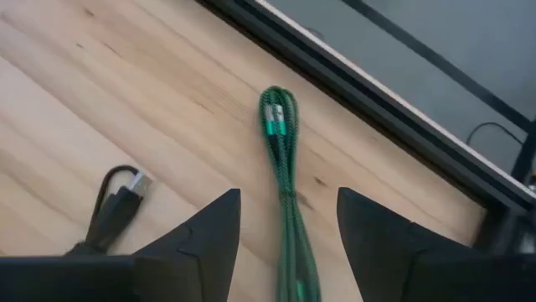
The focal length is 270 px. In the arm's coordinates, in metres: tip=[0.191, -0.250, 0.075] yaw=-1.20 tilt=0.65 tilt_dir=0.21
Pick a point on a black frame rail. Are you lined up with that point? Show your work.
Black frame rail: pixel (507, 201)
Where the gripper would land if lowered straight down: (265, 212)
Error right in the picture ≈ 0.190 m
Error up in the picture ≈ 0.009 m
Picture right, in the arm's axes = (cos(yaw), sin(yaw)) = (cos(-1.20), sin(-1.20)) = (0.362, -0.932)
Picture up, in the arm's axes = (-sin(yaw), cos(yaw)) = (0.932, 0.362)
Move = error right × picture right + error up × picture up = 0.190 × (0.362, -0.932) + 0.009 × (0.932, 0.362) = (0.077, -0.174) m
Target = tip + move = (0.191, -0.250) + (0.077, -0.174) = (0.268, -0.424) m
Distance to move = √(0.077² + (-0.174)²) = 0.190 m
Lined up (within 0.02 m)? 0.190 ≥ 0.02, so no
